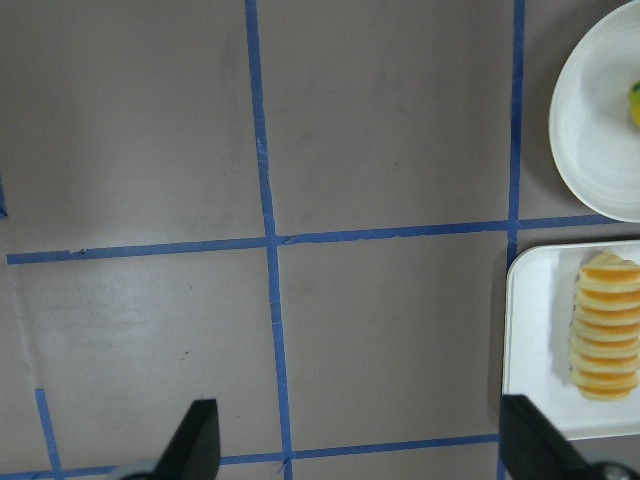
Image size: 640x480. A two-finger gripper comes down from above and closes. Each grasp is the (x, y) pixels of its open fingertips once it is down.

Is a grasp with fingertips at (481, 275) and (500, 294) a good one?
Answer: No

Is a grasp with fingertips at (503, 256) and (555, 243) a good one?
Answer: No

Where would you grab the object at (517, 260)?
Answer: [[508, 247], [528, 266]]

